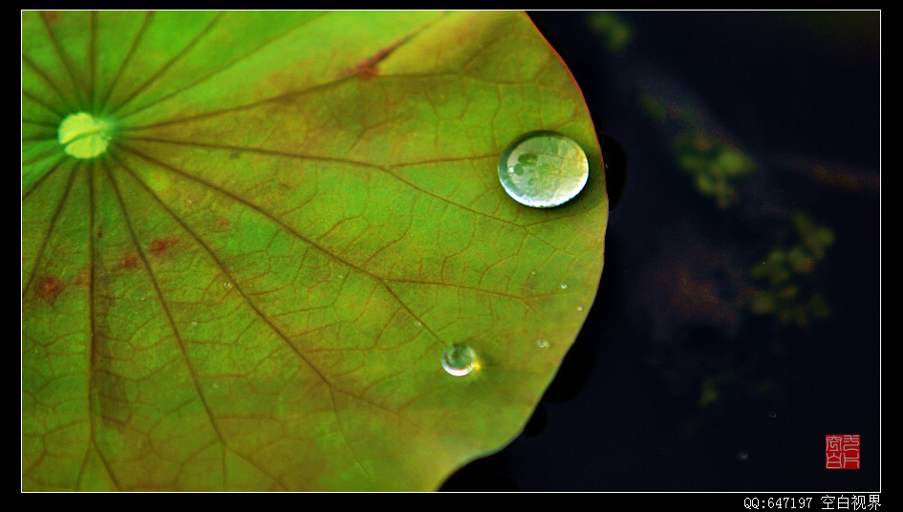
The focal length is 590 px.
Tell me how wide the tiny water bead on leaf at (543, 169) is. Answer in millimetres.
Roughly 21 millimetres.

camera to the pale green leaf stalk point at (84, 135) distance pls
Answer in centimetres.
Roughly 14.5 centimetres.

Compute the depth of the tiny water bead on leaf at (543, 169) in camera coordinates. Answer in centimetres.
Roughly 13.8 centimetres.

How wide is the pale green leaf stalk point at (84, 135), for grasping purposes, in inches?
Roughly 0.5 inches.

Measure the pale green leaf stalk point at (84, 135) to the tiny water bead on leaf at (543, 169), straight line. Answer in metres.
Roughly 0.112 metres.

